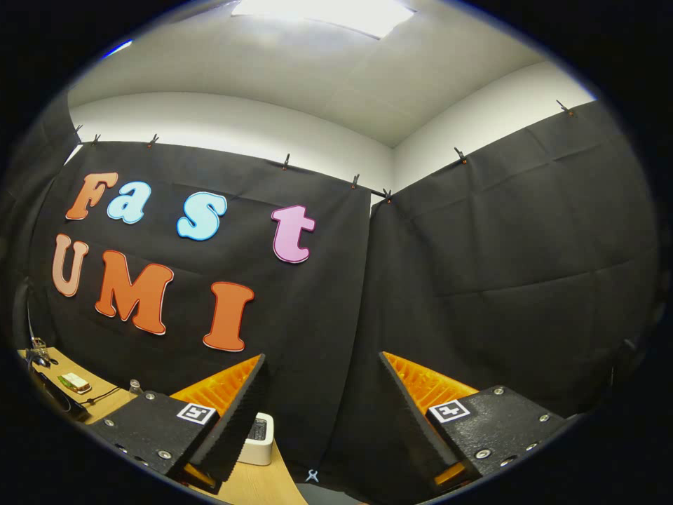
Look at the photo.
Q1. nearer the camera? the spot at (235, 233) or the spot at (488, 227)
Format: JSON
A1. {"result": "spot at (488, 227)"}

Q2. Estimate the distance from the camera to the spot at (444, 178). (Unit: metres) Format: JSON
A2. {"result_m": 0.888}

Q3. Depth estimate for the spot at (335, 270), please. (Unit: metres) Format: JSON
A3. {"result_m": 0.926}

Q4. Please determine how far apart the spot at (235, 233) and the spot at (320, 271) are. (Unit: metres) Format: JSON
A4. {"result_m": 0.371}

